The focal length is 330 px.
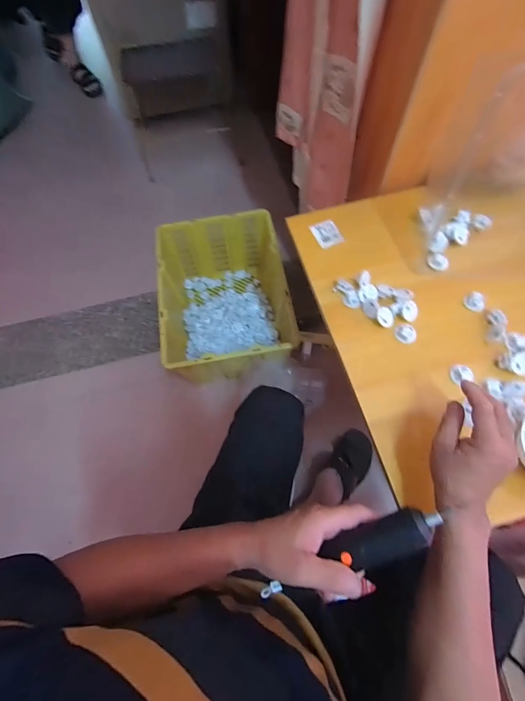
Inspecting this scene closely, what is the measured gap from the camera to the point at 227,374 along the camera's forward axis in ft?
3.322

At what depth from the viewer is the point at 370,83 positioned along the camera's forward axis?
2.043ft

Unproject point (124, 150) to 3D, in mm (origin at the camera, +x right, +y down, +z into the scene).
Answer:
(-847, -1225, 1971)

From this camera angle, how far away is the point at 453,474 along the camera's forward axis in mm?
368

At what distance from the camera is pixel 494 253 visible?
68.3cm

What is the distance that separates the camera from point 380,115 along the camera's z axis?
644mm

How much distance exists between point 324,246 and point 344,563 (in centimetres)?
51.2

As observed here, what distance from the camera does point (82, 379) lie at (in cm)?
104.7

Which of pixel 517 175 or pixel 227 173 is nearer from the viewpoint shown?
pixel 517 175

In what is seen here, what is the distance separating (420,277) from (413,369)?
0.167 meters

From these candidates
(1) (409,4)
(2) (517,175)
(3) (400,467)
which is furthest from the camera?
(2) (517,175)

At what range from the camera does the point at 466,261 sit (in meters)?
0.710

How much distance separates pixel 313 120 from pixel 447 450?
70.3 cm

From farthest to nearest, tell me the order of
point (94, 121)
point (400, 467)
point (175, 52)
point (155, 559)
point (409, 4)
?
1. point (94, 121)
2. point (175, 52)
3. point (409, 4)
4. point (400, 467)
5. point (155, 559)

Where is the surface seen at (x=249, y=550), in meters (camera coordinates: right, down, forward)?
(-0.013, 0.203, 0.336)

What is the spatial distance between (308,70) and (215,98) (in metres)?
1.014

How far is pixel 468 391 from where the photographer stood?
39.6cm

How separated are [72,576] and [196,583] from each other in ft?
0.428

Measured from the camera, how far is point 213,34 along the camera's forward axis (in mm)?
1284

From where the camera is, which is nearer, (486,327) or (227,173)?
(486,327)

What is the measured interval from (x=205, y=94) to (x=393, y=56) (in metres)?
1.149

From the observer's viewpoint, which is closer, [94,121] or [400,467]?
[400,467]

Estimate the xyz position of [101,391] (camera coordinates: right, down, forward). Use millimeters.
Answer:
(-510, 131, 1036)
